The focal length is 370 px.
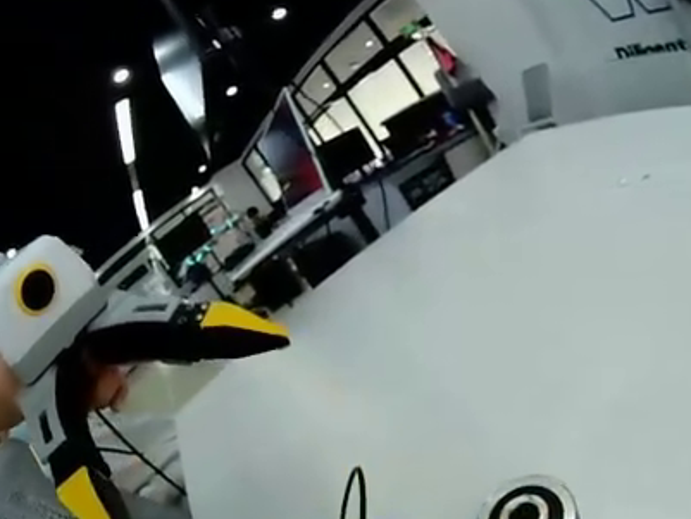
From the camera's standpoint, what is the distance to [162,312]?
194 millimetres

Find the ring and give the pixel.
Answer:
(355, 497)

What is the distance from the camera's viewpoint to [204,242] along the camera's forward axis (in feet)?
11.516

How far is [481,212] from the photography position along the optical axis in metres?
0.528

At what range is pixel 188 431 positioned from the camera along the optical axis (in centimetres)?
40.5

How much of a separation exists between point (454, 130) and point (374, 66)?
1530 millimetres

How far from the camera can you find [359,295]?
483mm

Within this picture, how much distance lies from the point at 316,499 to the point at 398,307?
0.751 ft

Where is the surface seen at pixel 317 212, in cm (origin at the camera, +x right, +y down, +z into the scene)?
(-5.1, -8.7, 67.1)

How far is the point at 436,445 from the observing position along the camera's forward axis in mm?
183

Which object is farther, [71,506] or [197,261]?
[197,261]

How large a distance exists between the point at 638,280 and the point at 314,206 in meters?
0.613

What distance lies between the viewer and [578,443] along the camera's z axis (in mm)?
130

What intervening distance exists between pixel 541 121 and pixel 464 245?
1.897m

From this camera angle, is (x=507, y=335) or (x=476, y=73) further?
(x=476, y=73)

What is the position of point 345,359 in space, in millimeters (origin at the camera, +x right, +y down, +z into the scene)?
(0, 96, 341)

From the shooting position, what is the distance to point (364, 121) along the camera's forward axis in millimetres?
3795

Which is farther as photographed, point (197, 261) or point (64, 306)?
point (197, 261)
